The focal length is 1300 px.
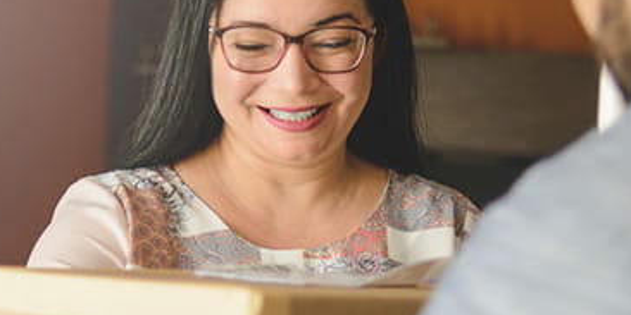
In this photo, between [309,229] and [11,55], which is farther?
[11,55]

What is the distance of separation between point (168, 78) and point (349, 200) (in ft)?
0.84

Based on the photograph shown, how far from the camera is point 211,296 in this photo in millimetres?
794

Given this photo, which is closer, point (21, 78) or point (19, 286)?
point (19, 286)

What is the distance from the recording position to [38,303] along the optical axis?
34.8 inches

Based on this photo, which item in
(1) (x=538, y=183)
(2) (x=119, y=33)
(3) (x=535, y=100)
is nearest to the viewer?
(1) (x=538, y=183)

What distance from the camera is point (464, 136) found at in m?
5.05

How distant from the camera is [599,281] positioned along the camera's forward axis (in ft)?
1.71

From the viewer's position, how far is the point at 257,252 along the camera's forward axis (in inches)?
55.6

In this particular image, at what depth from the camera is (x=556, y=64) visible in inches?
197

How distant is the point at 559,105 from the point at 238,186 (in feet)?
12.0

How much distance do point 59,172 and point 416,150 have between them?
2.16 metres

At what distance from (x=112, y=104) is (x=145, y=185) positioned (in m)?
2.66

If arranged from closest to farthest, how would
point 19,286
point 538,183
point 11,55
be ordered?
point 538,183, point 19,286, point 11,55

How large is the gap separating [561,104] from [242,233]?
12.1 ft

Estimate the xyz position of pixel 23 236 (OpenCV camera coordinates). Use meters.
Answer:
(-0.77, 0.21, 3.43)

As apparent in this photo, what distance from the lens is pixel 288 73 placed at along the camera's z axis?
1.39m

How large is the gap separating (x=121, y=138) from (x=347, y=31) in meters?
2.66

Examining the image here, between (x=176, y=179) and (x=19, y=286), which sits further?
(x=176, y=179)

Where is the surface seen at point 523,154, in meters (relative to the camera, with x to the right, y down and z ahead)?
(0.80, -0.01, 5.04)

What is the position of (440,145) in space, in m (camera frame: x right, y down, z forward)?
(0.49, -0.05, 5.07)

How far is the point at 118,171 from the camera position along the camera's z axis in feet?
4.76

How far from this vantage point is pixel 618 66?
0.68 m
